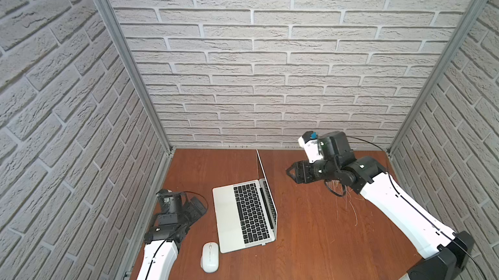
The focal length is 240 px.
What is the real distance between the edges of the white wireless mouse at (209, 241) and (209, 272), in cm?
10.9
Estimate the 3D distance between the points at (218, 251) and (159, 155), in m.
0.63
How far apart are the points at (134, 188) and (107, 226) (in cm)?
20.0
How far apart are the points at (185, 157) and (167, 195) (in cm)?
61.5
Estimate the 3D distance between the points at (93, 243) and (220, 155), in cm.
64.0
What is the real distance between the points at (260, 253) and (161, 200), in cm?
43.8
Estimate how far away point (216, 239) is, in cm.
91.4
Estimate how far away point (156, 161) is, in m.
1.17
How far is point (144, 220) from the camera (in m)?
1.02
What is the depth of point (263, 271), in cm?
85.0
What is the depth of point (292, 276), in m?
0.84
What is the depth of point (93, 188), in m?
0.73
